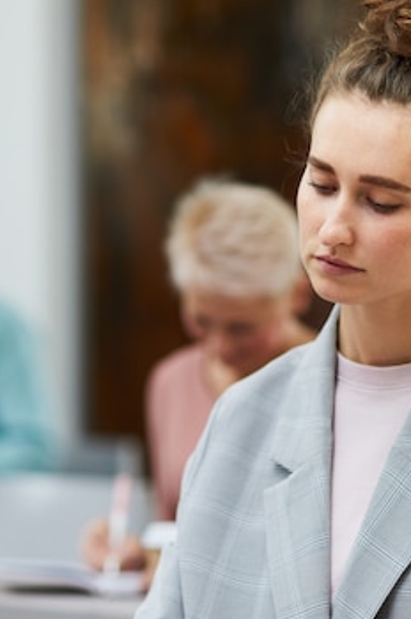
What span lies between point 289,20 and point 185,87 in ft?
1.70

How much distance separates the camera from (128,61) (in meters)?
9.43

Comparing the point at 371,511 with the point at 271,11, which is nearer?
the point at 371,511

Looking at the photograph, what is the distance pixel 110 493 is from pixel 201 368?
336 millimetres

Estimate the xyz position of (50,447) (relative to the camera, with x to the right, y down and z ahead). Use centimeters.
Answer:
(-43, 39, 746)

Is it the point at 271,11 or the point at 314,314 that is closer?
the point at 314,314

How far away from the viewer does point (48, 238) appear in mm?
9424

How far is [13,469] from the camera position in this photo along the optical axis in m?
7.31

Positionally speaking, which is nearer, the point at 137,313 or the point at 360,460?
the point at 360,460

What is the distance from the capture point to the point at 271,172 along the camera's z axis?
31.5 feet

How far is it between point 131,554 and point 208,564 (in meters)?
1.73

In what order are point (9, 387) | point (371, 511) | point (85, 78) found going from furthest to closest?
point (85, 78), point (9, 387), point (371, 511)

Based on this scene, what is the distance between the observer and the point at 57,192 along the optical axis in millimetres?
9443

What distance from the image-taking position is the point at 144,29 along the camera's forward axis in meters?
9.47

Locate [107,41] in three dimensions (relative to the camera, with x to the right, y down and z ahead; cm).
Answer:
(-35, -95, 940)

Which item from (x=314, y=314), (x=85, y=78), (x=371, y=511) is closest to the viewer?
(x=371, y=511)

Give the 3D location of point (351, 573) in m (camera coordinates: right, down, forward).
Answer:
(0.15, 0.27, 2.75)

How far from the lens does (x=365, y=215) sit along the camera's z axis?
107 inches

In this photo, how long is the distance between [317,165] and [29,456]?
466 cm

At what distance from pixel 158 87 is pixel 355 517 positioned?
6.72 metres

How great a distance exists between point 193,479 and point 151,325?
6380 millimetres

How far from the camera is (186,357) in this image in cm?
547

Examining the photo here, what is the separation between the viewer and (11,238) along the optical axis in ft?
31.2
